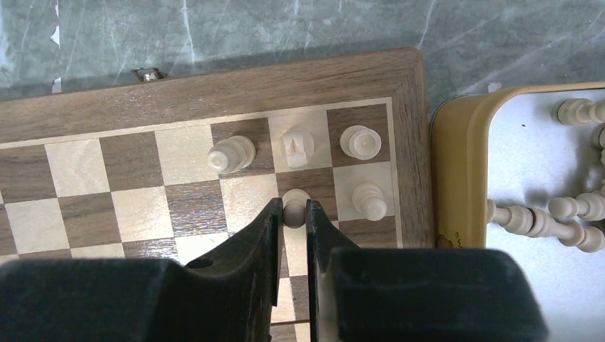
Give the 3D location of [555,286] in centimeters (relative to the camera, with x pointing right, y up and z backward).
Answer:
(15.9, -7.5, -19.7)

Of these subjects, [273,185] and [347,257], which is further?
[273,185]

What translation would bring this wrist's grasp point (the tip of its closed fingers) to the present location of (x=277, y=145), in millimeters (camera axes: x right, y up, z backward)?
(-10, 31, -15)

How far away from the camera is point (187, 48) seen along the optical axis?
0.592 feet

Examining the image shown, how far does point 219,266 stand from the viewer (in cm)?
7.3

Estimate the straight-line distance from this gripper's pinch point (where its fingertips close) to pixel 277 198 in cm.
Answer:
1.5

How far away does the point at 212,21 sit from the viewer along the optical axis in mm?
178

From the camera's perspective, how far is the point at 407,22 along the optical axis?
176 mm

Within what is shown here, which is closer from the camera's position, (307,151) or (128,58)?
(307,151)

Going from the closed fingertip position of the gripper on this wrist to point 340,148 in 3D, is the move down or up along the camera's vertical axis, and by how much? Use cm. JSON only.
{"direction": "up", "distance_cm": 3.0}

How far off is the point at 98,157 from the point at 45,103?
1.52 inches

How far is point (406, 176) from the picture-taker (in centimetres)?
16.5

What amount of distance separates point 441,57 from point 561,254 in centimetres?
14.6

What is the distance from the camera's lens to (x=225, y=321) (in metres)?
0.06

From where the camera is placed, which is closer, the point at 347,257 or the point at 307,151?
the point at 347,257

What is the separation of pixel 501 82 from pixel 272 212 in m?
0.16

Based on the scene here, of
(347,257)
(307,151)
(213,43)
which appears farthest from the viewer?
(213,43)

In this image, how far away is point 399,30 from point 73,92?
0.18 metres

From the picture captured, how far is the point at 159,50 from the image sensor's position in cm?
18.1

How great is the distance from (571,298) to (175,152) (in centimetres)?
26.0

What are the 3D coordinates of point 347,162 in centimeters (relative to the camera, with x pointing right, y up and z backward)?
(2.1, 0.4, -16.5)

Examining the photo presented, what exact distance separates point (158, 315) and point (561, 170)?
228 millimetres

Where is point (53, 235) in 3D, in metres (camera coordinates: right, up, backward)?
(-0.145, -0.038, -0.174)

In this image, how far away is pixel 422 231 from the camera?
169 mm

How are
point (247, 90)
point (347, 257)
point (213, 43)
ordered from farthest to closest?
point (213, 43)
point (247, 90)
point (347, 257)

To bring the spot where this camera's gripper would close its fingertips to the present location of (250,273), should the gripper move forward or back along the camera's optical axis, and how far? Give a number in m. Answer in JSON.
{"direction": "back", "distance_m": 0.083}

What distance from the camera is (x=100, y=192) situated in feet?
0.56
